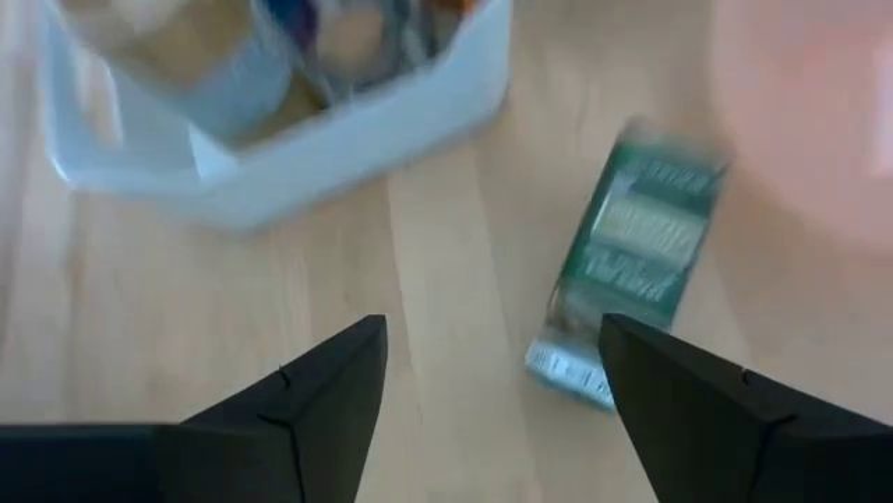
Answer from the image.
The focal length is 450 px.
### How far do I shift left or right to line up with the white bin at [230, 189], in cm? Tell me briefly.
10.6 cm left.

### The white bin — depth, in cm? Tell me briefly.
19.7 cm.

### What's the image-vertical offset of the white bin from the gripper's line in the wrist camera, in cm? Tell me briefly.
Estimate: 1.3 cm up.

